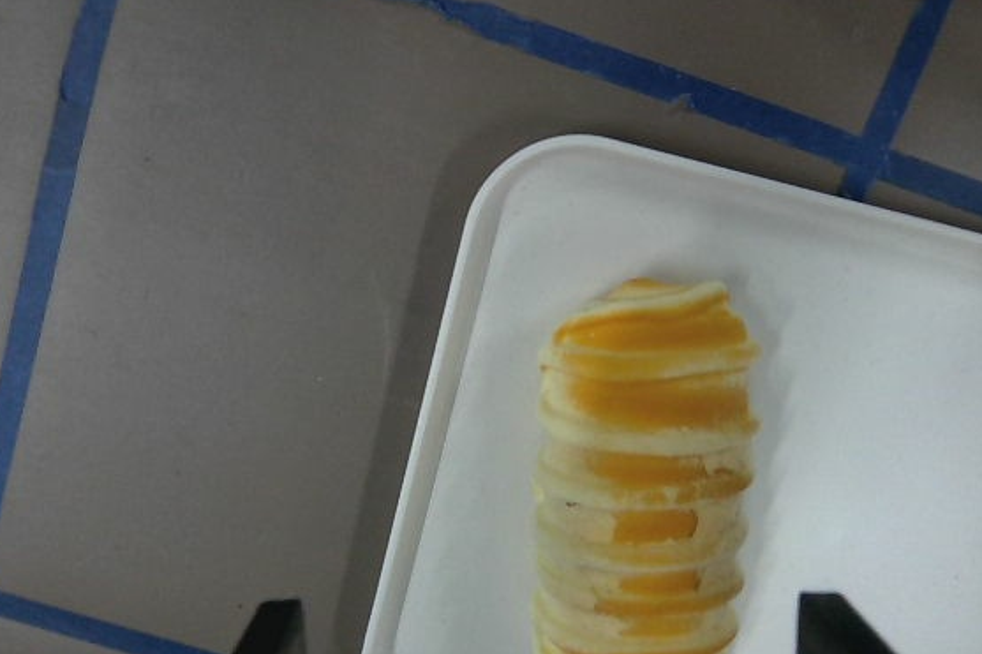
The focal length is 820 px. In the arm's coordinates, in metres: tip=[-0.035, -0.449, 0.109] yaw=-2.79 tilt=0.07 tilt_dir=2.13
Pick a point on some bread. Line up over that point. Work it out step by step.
Bread: at (644, 480)
Going straight down, the gripper lands at: (518, 439)
Offset right in the image ≈ 0.033 m
Offset up in the image ≈ 0.001 m
Image right, in the arm's axes = (cos(yaw), sin(yaw)) = (cos(-2.79), sin(-2.79)) = (-0.939, -0.344)
Image up, in the arm's axes = (-sin(yaw), cos(yaw)) = (0.344, -0.939)
Move = offset right × image right + offset up × image up = 0.033 × (-0.939, -0.344) + 0.001 × (0.344, -0.939) = (-0.031, -0.012) m
New position = tip + move = (-0.035, -0.449) + (-0.031, -0.012) = (-0.066, -0.461) m
Distance to move = √((-0.031)² + (-0.012)²) = 0.033 m
Lined up to begin with (within 0.02 m)? 0.033 ≥ 0.02, so no
